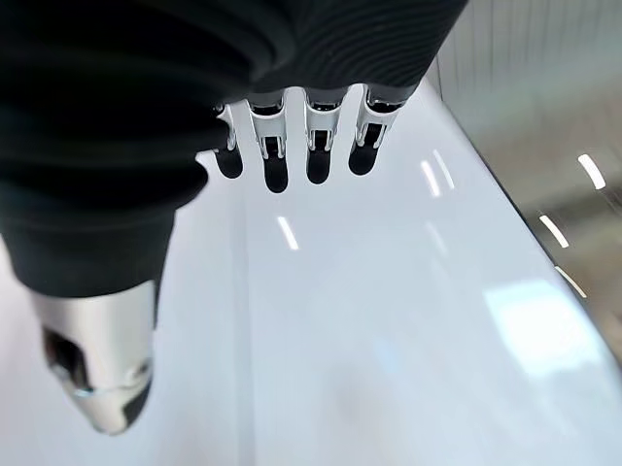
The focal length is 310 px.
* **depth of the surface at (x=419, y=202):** 66.3 centimetres
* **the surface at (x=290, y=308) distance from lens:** 67.2 centimetres
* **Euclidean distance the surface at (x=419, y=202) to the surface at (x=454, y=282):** 18.4 centimetres
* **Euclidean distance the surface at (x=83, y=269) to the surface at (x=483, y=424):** 62.6 centimetres
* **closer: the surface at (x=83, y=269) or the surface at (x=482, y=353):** the surface at (x=83, y=269)
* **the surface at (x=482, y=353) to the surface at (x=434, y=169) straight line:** 38.5 centimetres
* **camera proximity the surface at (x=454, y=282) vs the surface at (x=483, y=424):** the surface at (x=483, y=424)
